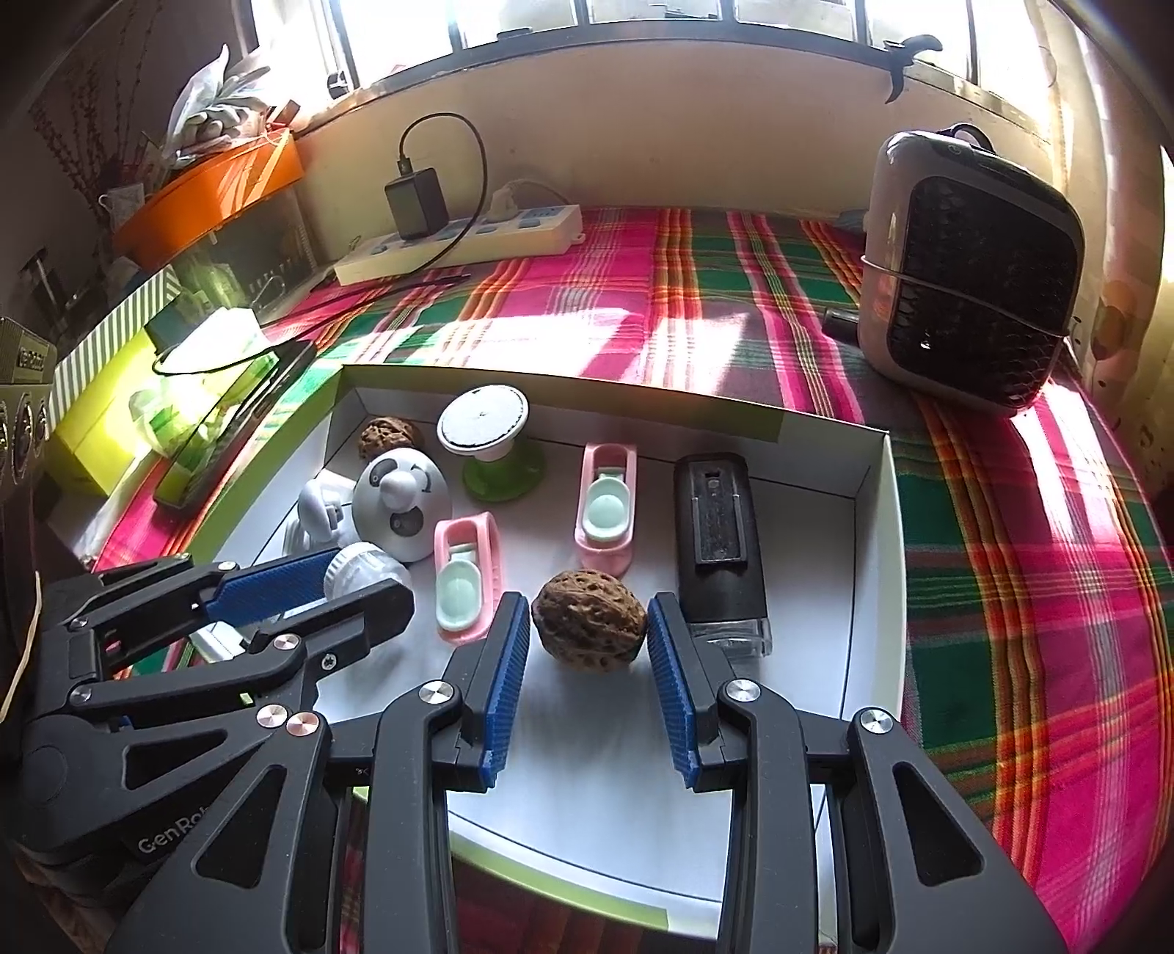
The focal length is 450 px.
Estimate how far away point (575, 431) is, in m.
0.176
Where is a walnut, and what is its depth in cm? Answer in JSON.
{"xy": [588, 617], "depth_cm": 10.9}
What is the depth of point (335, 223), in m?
0.450
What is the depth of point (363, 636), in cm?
10.9
